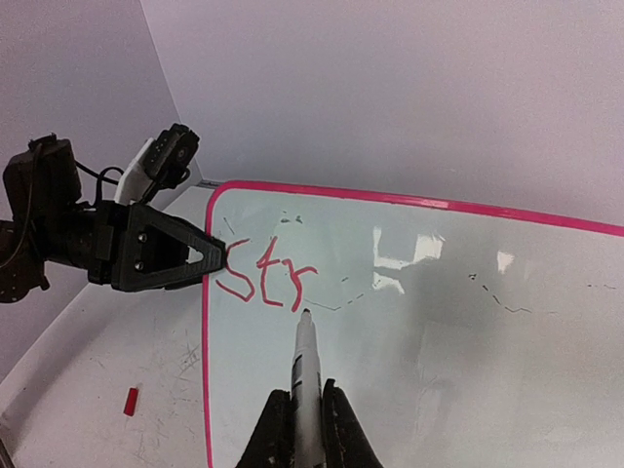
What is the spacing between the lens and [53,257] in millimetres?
249

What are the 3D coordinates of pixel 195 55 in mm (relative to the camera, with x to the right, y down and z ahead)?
(-231, -380, 616)

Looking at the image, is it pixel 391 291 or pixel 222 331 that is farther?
pixel 222 331

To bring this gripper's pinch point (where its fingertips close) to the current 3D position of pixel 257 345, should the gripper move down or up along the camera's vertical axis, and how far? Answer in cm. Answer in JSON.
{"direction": "down", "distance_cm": 2.1}

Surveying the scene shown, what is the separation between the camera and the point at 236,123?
0.695m

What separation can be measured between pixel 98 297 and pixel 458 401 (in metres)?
0.633

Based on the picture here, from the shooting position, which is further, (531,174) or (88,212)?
(531,174)

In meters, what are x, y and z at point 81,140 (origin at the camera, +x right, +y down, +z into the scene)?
(-0.451, -0.190, 0.557)

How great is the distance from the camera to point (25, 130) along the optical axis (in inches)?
17.51

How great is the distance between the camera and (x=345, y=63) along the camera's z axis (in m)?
0.487

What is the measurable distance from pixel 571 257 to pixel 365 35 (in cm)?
43.1

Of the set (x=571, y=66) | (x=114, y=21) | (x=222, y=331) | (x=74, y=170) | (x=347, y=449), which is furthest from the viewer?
(x=114, y=21)

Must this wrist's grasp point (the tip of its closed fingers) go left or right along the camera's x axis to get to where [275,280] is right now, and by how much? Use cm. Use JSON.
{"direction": "left", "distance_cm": 2.1}

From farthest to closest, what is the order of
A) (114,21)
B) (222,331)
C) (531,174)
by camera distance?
(114,21)
(531,174)
(222,331)

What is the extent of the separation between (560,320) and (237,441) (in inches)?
8.99

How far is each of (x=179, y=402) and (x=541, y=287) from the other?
0.416 m

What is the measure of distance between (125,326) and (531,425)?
0.562 m

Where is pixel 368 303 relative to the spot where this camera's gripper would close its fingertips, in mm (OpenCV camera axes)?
(34, -12, 93)

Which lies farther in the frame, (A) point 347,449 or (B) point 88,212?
(B) point 88,212

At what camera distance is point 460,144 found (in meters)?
0.479

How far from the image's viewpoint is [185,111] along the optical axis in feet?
2.463

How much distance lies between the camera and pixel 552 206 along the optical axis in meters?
0.440

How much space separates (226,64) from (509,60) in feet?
1.668

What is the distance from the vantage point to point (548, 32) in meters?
0.296

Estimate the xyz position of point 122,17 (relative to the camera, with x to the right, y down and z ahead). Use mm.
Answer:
(-395, -472, 547)

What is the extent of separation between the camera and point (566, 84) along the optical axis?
325 millimetres

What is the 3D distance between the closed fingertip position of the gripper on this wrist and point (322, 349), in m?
0.104
